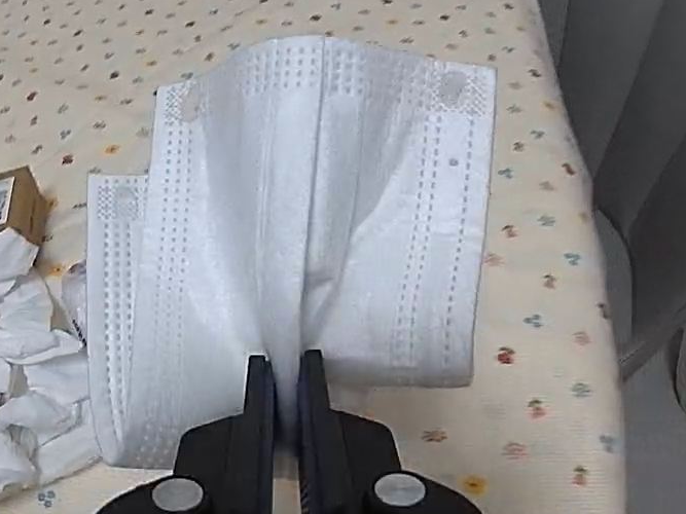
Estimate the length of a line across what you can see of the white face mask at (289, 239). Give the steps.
Real span ≈ 8.1 cm
Edge pixels: (285, 431), (294, 38)
Span in pixels = √((294 − 285)² + (431 − 38)²) = 393 px
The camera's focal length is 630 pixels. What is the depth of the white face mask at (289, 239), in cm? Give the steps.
Depth = focal length × real span / span in pixels = 630 × 8.1 / 393 = 13.0 cm
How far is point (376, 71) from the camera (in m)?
0.132
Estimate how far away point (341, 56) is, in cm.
13.0
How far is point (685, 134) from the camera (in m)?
0.523
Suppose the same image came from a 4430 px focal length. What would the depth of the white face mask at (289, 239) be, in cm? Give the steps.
Depth = focal length × real span / span in pixels = 4430 × 8.1 / 393 = 91.3 cm
